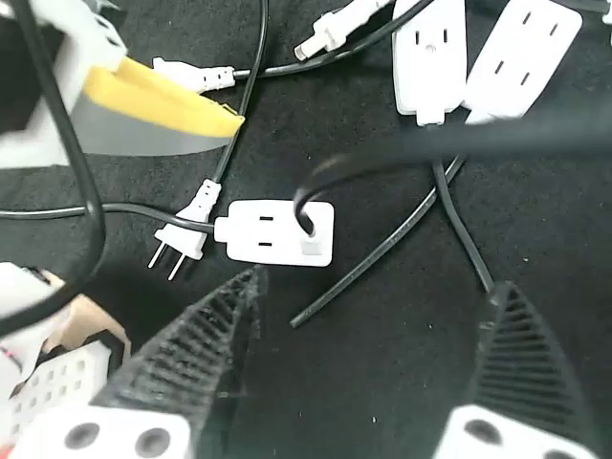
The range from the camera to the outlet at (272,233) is 200 millimeters.
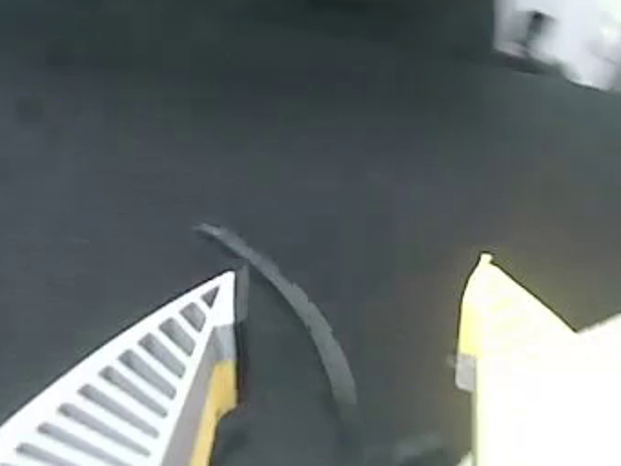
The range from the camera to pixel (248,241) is 332 millimeters.
